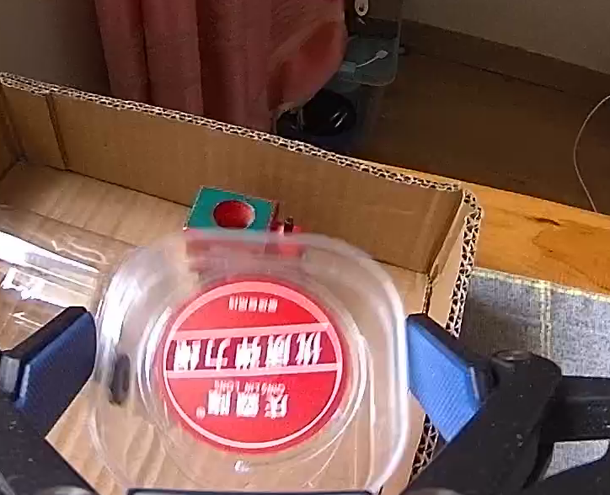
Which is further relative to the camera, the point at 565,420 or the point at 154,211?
the point at 154,211

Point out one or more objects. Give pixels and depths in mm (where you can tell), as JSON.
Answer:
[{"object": "red label", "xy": [259, 360]}, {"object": "red toy train", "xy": [232, 209], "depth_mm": 268}, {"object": "open cardboard box", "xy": [93, 113], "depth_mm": 290}]

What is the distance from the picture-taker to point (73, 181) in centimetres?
33.0

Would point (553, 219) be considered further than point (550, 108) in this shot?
No

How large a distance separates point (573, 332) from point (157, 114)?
239 millimetres

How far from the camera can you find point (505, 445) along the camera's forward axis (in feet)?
0.237

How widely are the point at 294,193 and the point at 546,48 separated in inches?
46.19

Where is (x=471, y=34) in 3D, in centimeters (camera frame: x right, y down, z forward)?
(36.9, -45.3, 127.9)

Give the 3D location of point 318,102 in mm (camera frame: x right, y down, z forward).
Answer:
(26, -251, 1070)

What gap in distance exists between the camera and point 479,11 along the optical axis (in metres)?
1.229

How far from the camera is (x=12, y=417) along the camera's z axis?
73 millimetres

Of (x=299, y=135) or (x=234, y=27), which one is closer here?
(x=234, y=27)

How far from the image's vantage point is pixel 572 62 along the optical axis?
1.260 metres

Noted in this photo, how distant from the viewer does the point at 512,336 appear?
12.13 inches

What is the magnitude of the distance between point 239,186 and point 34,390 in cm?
21.2

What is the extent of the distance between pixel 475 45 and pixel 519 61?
10.5cm

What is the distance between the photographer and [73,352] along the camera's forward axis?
11.1cm

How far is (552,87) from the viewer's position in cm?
128.6
